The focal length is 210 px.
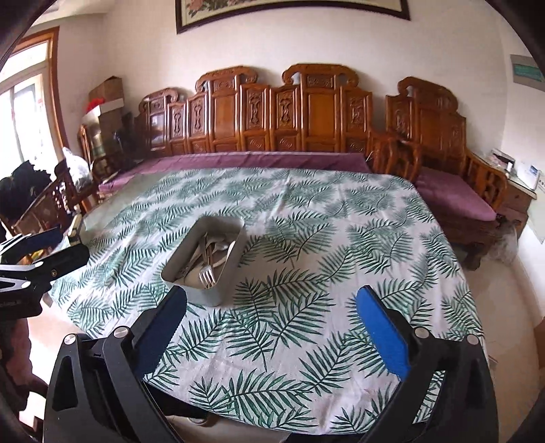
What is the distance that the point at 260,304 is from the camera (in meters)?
0.355

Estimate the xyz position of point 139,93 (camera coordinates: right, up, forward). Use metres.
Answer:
(-1.305, 1.344, 1.437)

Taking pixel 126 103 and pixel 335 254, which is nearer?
pixel 335 254

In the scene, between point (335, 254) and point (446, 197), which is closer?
point (335, 254)

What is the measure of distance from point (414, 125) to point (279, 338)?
1.513m

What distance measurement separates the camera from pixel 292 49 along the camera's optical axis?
105.7 centimetres

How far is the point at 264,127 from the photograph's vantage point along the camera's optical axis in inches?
53.52

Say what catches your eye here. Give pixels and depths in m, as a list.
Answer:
- fork [206,274]: 0.372 m

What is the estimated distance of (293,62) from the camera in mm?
1114

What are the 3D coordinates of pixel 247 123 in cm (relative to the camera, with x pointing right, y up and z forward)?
(-17.0, 76.8, 137.8)

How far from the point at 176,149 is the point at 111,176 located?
0.644 metres

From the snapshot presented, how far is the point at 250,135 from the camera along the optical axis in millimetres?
1411

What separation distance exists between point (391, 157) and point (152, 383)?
1.036 metres

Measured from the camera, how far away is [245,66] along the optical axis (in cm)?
117.6

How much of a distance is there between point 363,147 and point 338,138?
0.187 metres

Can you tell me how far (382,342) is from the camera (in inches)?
3.12

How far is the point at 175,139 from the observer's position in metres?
1.556

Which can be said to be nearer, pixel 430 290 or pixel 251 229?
pixel 430 290
